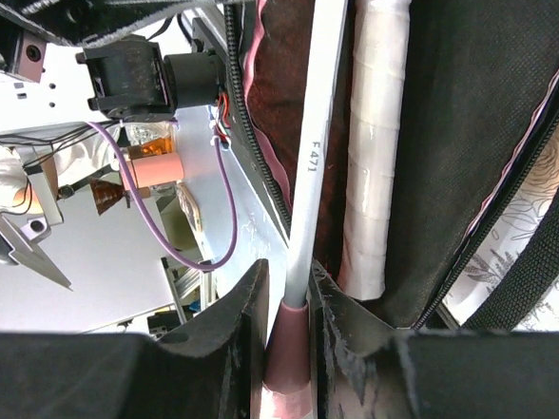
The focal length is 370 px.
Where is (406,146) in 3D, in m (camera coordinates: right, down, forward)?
(0.071, -0.035, 0.208)

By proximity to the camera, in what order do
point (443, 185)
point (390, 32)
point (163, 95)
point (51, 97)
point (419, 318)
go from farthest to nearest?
point (163, 95) → point (51, 97) → point (419, 318) → point (443, 185) → point (390, 32)

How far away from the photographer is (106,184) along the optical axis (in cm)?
96.1

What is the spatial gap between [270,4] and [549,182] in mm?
133

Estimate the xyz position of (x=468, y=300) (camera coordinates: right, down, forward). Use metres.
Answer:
(0.107, 0.052, 0.206)

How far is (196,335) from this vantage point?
7.4 cm

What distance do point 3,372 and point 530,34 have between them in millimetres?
186

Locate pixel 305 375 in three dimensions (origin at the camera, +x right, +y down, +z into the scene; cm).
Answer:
(0.8, 5.4, 11.8)

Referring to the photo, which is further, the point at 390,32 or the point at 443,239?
the point at 443,239

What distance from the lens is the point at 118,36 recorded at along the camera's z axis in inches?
5.77

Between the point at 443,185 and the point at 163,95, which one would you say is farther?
the point at 163,95

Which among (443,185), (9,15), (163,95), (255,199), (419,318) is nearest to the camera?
(9,15)

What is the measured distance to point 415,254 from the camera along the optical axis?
8.21 inches

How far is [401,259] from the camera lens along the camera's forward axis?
219 millimetres

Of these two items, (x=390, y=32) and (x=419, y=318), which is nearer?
(x=390, y=32)

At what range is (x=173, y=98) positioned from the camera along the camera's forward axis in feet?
1.449

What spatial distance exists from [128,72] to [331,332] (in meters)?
0.397

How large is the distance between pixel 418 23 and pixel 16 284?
93.40 inches

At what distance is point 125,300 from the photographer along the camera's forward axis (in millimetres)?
2182

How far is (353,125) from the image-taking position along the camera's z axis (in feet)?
0.542

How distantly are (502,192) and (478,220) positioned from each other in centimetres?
1.7

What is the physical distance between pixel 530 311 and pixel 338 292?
0.419 feet

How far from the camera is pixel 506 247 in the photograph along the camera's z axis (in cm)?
17.7
